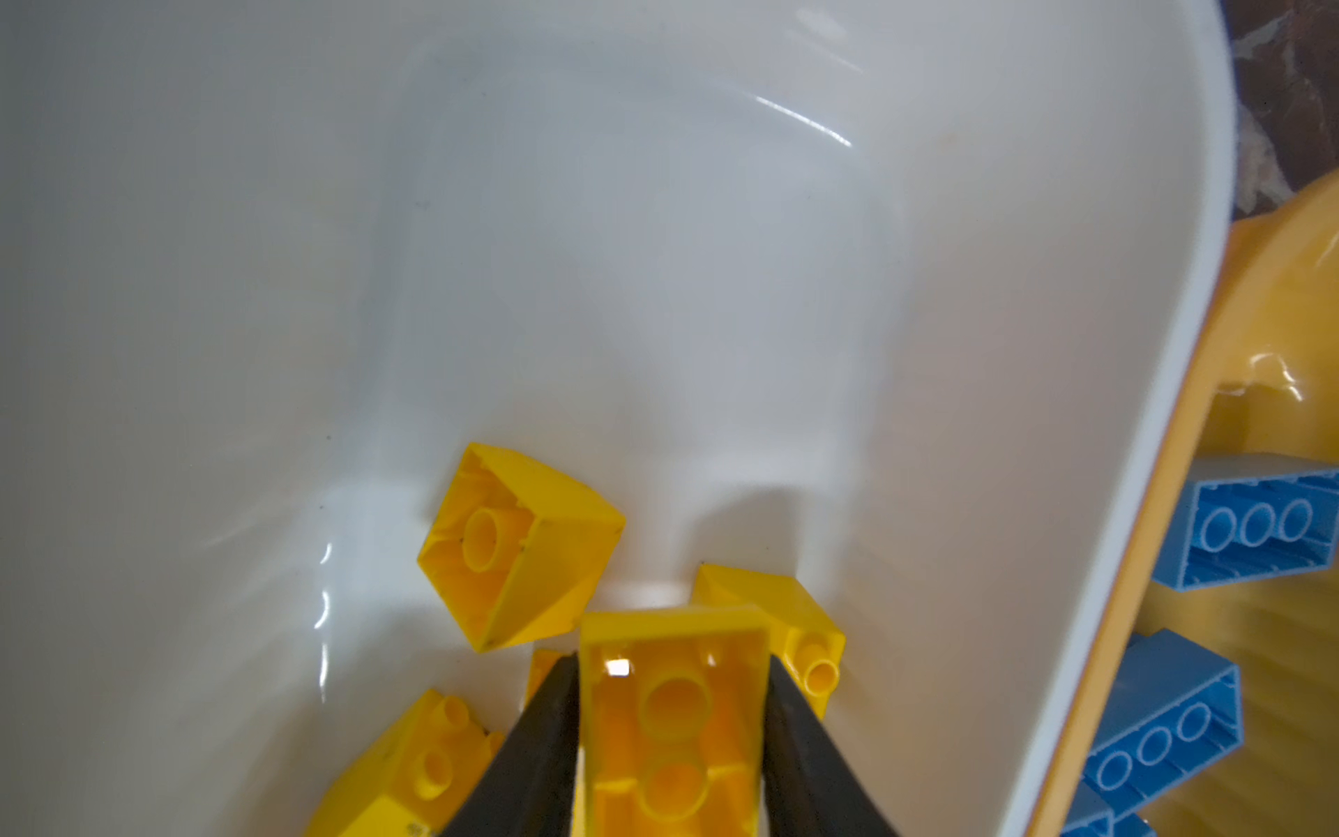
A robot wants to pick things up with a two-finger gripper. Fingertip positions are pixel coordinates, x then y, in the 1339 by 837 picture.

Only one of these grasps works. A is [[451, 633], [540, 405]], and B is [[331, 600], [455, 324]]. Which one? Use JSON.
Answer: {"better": "A", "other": "misses"}

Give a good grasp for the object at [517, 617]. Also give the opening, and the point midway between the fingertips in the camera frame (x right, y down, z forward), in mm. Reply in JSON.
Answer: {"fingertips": [[458, 654], [595, 408]], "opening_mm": 70, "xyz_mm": [-36, 28, 119]}

